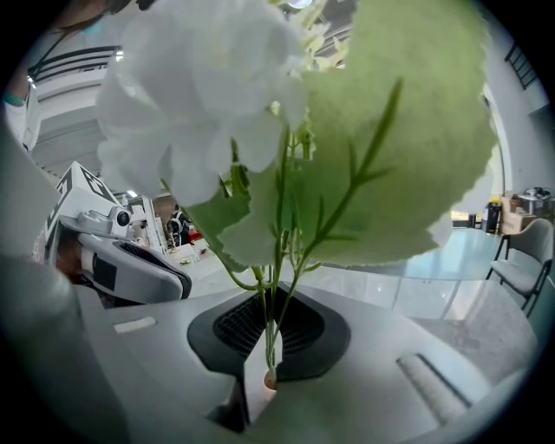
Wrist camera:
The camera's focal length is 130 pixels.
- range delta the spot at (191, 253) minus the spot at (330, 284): 145.2 cm
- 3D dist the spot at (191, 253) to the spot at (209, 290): 176.5 cm
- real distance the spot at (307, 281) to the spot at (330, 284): 8.6 cm
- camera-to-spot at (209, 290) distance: 47.5 cm
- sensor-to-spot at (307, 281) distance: 44.5 cm
